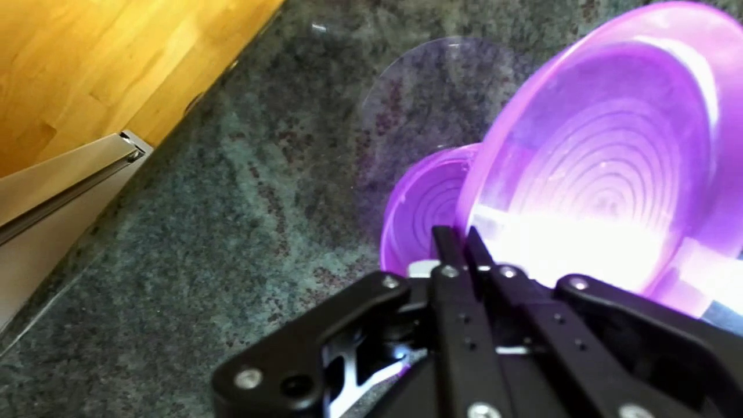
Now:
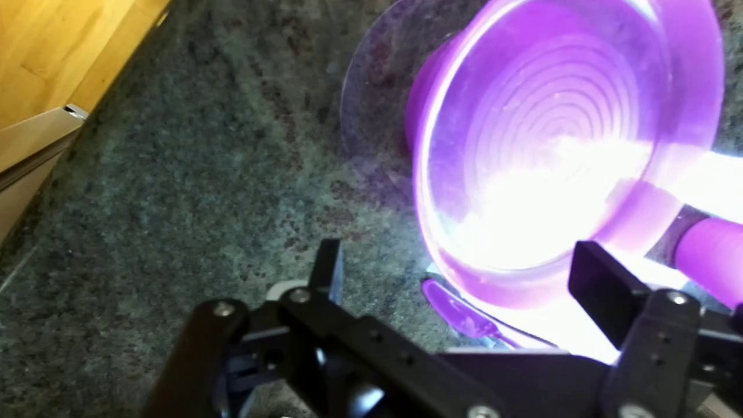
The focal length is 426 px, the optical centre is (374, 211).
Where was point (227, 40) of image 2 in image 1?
[231, 148]
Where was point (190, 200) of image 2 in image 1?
[188, 274]
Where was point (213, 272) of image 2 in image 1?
[202, 337]
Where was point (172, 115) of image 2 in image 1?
[180, 205]
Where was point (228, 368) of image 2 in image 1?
on the gripper
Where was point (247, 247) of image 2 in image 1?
[235, 318]
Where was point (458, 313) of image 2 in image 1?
hidden
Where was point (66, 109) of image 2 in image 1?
[121, 135]
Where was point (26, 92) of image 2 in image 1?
[90, 117]
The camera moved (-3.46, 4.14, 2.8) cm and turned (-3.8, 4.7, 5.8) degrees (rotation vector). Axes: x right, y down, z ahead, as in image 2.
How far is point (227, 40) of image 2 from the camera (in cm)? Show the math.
In image 1: (231, 148)
Lens distortion: small
With the camera's turn undone = (231, 148) rotated by (3.8, -4.7, -5.8) degrees = (182, 134)
Parallax in y = 134 - 40 = 94 px
Pixels from centre = 134 - 211 = -77 px
Depth = (focal length * move down - pixels from centre * move ahead) / parallax = (426 * 4.14 - (-77) * 2.8) / 94 = (1763.64 - (-215.6)) / 94 = 1979.24 / 94 = 21.1 cm
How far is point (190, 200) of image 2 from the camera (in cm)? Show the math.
In image 1: (188, 274)
Lens distortion: small
With the camera's turn undone = (188, 274) rotated by (3.8, -4.7, -5.8) degrees = (153, 268)
Parallax in y = 268 - 200 = 68 px
Pixels from centre = 268 - 211 = 57 px
Depth = (focal length * move down - pixels from centre * move ahead) / parallax = (426 * 4.14 - 57 * 2.8) / 68 = (1763.64 - 159.6) / 68 = 1604.04 / 68 = 23.6 cm
